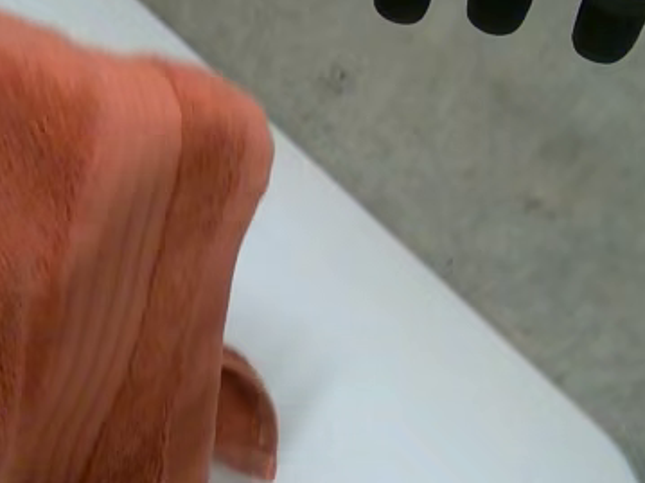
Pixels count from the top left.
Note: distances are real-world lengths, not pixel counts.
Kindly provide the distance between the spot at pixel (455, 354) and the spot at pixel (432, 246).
13.7 centimetres
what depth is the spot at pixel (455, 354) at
55.5 centimetres
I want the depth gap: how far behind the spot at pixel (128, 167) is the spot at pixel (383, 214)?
46.0 centimetres
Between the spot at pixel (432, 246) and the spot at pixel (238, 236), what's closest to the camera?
The spot at pixel (238, 236)
